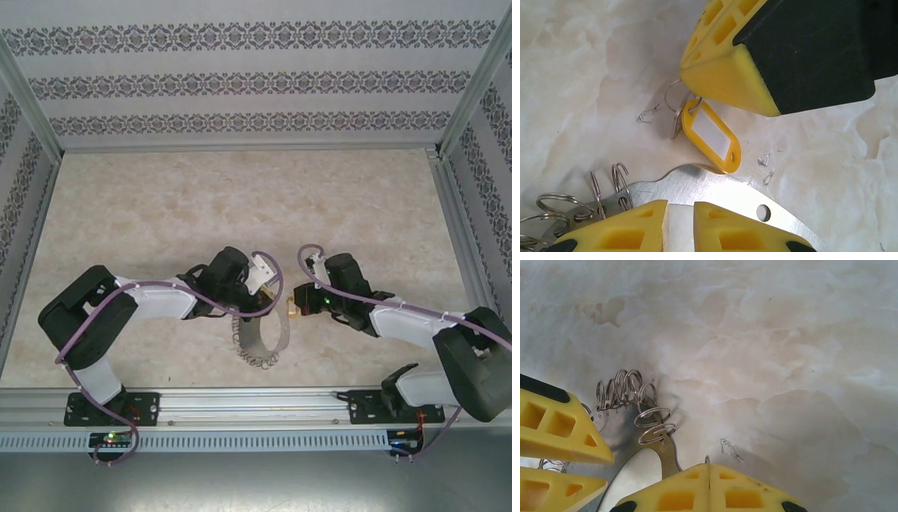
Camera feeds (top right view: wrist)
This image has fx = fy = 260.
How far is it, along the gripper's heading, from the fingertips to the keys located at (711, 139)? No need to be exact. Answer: 5 centimeters along the approach axis.
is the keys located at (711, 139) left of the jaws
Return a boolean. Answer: False
